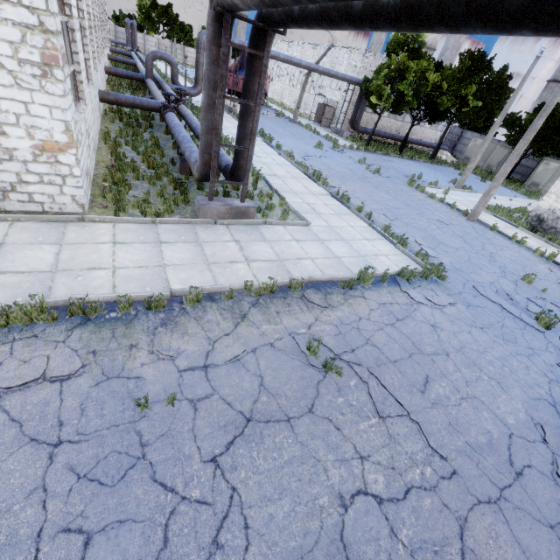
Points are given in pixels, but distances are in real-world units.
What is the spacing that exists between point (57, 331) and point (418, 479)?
590 centimetres

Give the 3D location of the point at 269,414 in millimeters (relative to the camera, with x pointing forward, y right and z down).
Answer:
(4227, -152, 2027)

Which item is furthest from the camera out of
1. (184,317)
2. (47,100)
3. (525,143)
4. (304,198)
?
(525,143)

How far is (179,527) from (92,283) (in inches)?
174

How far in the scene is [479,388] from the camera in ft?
18.6

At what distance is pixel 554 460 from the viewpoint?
187 inches

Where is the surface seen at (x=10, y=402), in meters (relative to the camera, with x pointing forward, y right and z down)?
(3.57, -3.43, 1.56)

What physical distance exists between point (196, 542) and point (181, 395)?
1.69m

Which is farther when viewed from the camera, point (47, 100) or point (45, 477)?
point (47, 100)

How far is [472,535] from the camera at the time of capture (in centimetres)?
358

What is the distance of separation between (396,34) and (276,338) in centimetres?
3005

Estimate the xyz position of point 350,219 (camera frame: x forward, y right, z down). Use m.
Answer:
(11.54, 2.90, -2.51)

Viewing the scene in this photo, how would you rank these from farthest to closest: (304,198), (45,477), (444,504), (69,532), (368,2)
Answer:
(304,198), (444,504), (368,2), (45,477), (69,532)

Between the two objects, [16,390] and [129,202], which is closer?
[16,390]

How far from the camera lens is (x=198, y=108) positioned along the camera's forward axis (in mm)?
22500

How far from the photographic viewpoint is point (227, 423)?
3975 millimetres

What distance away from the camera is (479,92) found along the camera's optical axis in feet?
87.9

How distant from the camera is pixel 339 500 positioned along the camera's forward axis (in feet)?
11.6

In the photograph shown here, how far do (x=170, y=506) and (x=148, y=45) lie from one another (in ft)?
291

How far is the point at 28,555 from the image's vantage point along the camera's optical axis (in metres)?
2.62

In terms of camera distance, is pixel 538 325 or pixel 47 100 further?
pixel 538 325

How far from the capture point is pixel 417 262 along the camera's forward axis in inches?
379

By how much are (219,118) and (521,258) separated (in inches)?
551
